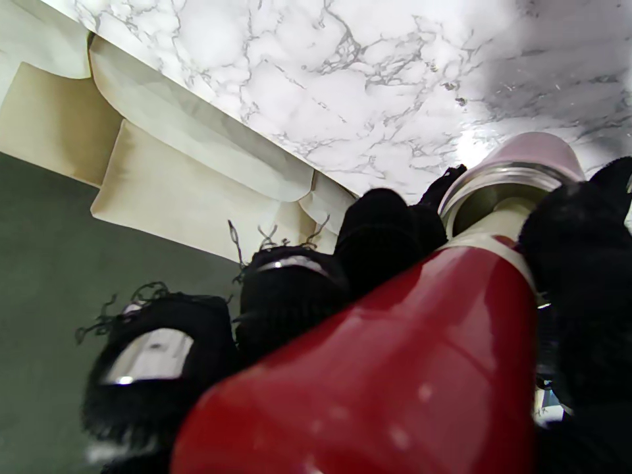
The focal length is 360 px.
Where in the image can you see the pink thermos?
(523,162)

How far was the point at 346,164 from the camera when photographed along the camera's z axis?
555 millimetres

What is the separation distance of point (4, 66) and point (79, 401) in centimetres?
44.2

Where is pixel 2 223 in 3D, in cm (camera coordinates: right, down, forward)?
(-36.5, -1.6, 44.5)

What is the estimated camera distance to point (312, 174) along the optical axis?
0.817m

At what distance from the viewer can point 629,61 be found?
0.795 ft

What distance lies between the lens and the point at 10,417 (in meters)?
0.470

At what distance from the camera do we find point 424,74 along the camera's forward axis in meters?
0.314

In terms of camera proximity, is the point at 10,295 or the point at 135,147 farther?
the point at 135,147

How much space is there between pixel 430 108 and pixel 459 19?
116 mm

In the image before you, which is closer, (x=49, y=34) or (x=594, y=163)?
(x=594, y=163)

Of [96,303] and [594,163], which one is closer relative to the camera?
[594,163]

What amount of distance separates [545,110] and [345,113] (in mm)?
204

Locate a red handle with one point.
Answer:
(393, 382)

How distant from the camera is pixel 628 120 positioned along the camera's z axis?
302 millimetres

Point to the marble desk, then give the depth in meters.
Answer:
(326,85), 0.368 meters

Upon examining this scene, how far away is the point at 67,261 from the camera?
1.654 ft

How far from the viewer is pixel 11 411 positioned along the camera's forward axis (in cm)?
47.0

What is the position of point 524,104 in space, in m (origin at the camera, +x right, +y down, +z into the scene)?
(0.191, -0.122, 0.317)

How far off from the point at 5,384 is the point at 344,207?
683 mm
